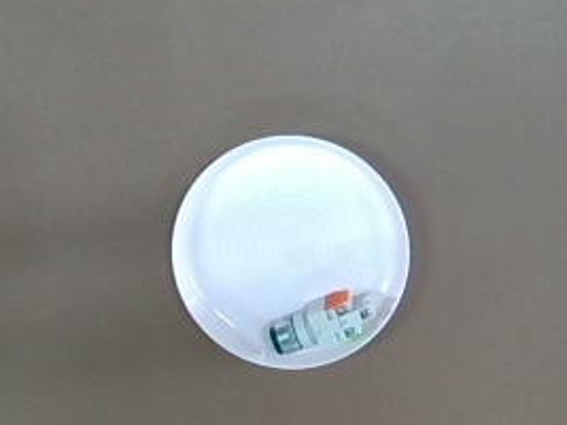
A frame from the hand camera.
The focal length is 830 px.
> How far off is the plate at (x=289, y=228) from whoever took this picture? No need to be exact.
The plate at (x=289, y=228) lies at roughly 65cm from the camera.
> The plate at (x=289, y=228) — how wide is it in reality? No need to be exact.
For the plate at (x=289, y=228), the width is 18cm.
